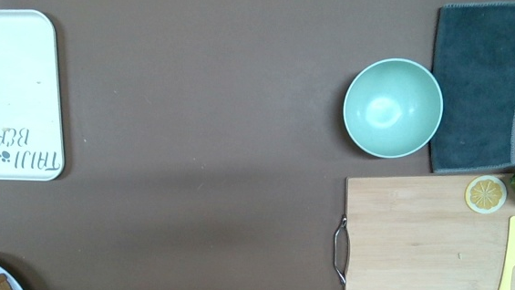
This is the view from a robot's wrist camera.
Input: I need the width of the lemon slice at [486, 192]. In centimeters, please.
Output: about 5.9cm
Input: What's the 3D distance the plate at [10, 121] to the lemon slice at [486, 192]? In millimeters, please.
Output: about 761mm
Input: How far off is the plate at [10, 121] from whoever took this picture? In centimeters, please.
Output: about 57.6cm
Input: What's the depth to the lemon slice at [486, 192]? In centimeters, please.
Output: about 52.5cm
